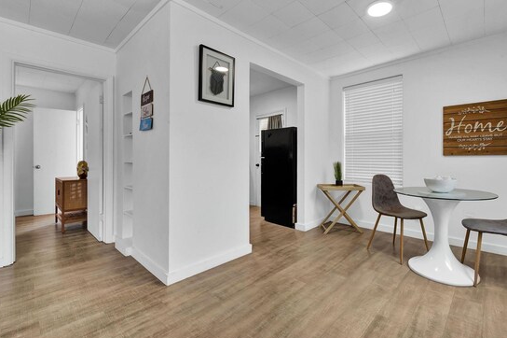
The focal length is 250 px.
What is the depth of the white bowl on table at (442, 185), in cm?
255.9
